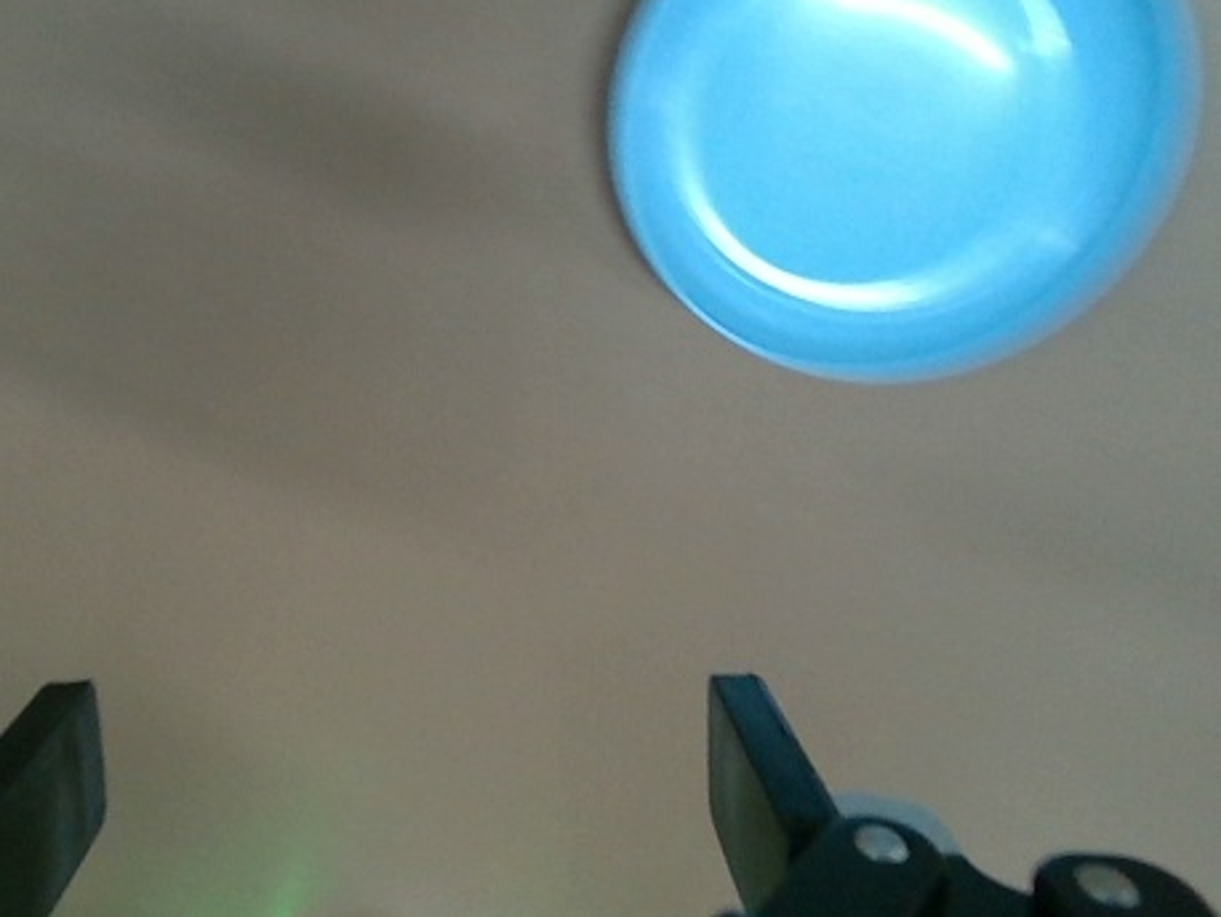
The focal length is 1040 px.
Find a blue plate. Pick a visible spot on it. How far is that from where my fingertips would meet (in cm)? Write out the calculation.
Where the fingertips would meet: at (407, 691), depth ≈ 16.4 cm
Blue plate: at (905, 91), depth ≈ 38.4 cm
Ahead = object depth - fingertip depth = 38.4 - 16.4 = 22.0 cm
Right of the fingertips ≈ 17.1 cm
Down from the fingertips ≈ -14.4 cm
Straight-line distance = √(ahead² + right² + down²) = √(22.0² + 17.1² + (-14.4)²) = 31.4 cm
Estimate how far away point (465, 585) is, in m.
0.500
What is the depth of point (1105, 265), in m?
0.380
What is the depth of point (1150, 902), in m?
0.092
